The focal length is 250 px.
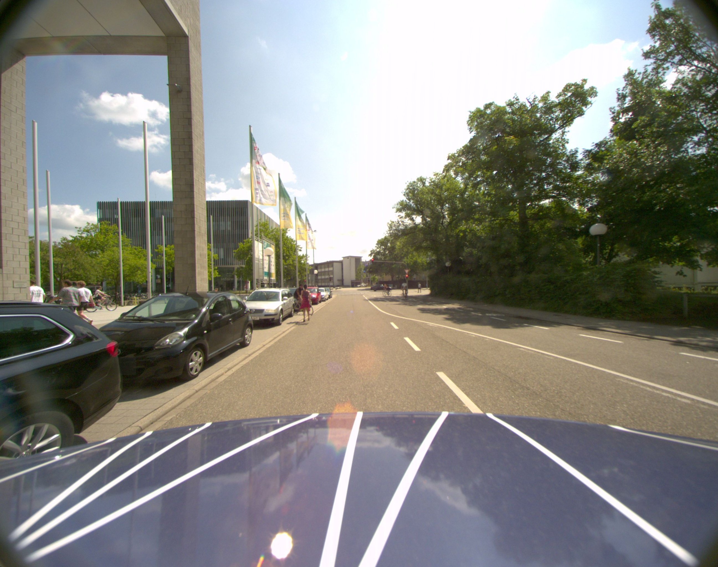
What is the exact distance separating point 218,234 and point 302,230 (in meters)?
66.0

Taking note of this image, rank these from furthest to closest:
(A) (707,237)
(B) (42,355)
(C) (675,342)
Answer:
(A) (707,237), (C) (675,342), (B) (42,355)

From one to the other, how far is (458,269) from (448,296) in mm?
5031

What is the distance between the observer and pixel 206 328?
182 inches

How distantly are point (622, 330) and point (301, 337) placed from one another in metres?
10.4

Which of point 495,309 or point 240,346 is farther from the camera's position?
point 495,309

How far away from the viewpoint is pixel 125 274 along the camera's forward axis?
28.1 metres

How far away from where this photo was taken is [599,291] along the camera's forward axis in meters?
9.99

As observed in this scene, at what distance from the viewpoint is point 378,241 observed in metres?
76.9

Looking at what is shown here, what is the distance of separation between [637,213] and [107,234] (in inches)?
2443

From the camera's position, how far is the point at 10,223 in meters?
7.63

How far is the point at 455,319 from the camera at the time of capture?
11.5m

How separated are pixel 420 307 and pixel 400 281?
57.6 metres

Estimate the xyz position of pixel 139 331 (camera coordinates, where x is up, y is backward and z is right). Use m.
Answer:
(-0.75, -4.16, -3.65)

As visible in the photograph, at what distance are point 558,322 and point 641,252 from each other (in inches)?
296

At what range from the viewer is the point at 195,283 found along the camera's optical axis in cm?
768

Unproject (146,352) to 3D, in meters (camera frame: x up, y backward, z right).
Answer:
(-0.98, -3.76, -3.19)

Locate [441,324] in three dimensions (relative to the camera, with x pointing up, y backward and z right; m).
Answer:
(-1.54, -10.23, 3.31)

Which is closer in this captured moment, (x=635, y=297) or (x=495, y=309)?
(x=635, y=297)

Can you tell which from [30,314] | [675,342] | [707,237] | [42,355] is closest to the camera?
[42,355]

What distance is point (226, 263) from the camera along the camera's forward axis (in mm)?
76967

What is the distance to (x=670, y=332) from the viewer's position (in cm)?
768

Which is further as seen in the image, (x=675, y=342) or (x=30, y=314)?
(x=30, y=314)
